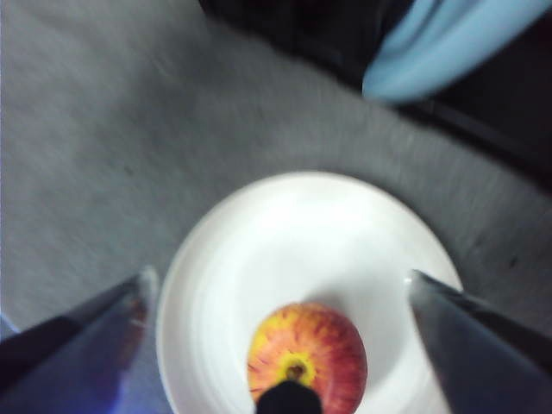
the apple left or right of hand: right
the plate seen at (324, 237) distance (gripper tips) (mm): 152
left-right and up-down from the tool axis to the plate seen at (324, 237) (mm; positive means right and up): [31, -51]
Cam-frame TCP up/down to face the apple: down
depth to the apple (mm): 204
